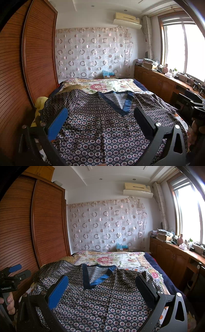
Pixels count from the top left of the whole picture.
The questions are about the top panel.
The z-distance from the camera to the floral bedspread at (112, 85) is 1.3m.
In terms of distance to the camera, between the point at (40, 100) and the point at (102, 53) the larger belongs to the point at (102, 53).
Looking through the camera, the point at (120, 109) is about 0.4m away.
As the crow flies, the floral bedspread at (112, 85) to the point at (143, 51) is 1.7m.
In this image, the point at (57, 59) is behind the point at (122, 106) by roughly 1.5m.
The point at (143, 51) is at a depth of 2.0m.
